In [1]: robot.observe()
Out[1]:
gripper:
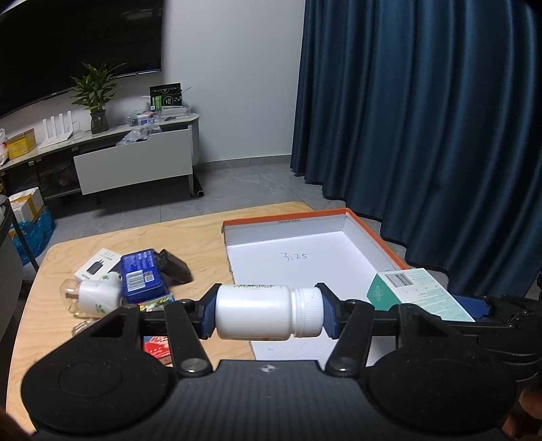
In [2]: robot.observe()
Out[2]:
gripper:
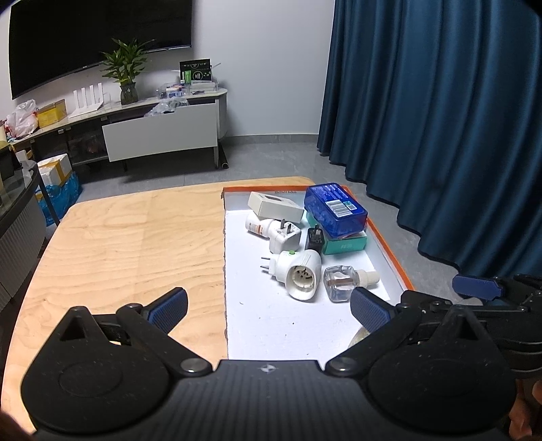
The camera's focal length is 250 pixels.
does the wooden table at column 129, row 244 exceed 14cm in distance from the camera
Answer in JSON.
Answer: {"result": true}
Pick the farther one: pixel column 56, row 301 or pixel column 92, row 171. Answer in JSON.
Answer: {"result": "pixel column 92, row 171"}
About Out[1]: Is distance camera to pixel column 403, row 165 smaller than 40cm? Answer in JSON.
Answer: {"result": false}
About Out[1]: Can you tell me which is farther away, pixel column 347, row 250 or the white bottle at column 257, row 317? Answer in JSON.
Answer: {"result": "pixel column 347, row 250"}
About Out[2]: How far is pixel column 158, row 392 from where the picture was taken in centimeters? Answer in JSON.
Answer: {"result_cm": 4.6}
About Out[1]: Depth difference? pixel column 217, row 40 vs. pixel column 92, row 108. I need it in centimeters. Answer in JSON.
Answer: {"result_cm": 21.0}
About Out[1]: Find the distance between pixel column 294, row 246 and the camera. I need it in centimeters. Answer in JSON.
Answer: {"result_cm": 39.6}
